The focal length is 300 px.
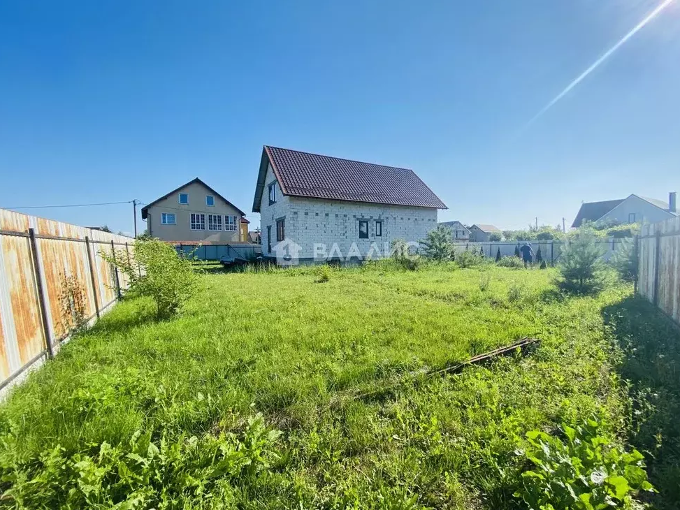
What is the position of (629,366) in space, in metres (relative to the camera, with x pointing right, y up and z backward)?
(3.36, -1.30, -3.45)

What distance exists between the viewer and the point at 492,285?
9.32 metres

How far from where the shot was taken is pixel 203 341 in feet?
14.2

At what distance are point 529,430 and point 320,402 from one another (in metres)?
1.78

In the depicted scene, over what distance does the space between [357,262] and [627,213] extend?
121 ft

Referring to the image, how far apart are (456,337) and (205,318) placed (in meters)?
4.47

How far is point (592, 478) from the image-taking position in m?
1.54

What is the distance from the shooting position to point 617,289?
27.3 ft

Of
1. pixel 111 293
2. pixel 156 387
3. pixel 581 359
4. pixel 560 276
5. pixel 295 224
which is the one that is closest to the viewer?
pixel 156 387

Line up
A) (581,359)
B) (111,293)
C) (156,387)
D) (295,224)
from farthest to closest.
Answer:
(295,224)
(111,293)
(581,359)
(156,387)

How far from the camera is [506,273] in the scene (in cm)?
1307

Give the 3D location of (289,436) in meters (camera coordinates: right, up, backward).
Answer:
(-0.41, -1.47, -2.41)

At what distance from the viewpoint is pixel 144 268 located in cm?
588

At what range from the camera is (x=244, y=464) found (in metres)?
2.06

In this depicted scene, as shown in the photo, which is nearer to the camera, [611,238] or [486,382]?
[486,382]

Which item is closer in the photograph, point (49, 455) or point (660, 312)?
point (49, 455)

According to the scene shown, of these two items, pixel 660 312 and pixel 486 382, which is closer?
pixel 486 382

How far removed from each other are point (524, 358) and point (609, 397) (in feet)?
3.29

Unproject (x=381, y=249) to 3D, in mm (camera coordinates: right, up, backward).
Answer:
(2656, 369, -19384)

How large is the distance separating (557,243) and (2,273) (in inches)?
865

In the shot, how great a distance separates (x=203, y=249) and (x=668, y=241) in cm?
2927

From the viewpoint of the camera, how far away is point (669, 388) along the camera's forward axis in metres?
3.00

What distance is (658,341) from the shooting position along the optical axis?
4.13 m
